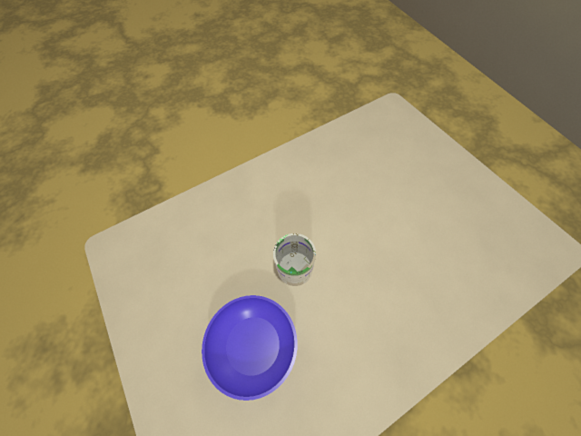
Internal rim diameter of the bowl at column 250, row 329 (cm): 8 centimetres
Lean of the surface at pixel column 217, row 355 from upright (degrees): 51°
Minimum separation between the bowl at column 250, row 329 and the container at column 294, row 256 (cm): 2 centimetres
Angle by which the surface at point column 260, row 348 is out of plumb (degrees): 90°
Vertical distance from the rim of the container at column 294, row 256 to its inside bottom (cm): 4 centimetres
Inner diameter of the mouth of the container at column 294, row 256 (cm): 3 centimetres
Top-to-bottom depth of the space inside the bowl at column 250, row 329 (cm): 2 centimetres
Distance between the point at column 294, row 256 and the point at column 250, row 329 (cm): 8 centimetres
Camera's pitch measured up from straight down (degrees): 28°
